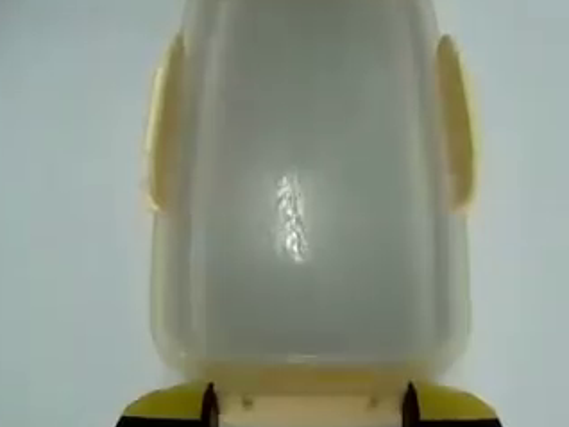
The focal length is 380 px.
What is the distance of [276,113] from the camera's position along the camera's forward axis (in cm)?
13.9

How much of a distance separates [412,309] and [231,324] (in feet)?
0.20

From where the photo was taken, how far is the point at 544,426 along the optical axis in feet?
0.36

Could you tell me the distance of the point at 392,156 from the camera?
5.22 inches

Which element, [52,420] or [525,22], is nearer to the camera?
[52,420]

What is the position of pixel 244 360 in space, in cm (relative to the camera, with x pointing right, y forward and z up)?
(-1.4, 11.9, -4.9)

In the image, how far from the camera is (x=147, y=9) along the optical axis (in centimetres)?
16.1

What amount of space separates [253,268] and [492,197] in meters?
0.10

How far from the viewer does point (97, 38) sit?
0.16 meters

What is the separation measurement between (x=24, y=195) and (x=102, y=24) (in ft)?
0.31

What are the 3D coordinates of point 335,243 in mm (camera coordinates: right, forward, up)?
(17, 127, -10)

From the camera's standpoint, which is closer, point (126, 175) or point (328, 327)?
point (328, 327)

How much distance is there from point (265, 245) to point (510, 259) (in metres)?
0.09

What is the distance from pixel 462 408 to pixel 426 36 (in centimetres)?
14.4

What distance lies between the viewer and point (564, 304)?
120 mm

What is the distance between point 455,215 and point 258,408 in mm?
94

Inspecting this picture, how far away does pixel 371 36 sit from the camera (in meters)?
0.14

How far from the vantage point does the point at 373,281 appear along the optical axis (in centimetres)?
12.4

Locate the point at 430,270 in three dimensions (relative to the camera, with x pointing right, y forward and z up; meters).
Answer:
(0.050, 0.123, -0.020)

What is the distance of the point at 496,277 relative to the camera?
0.12m
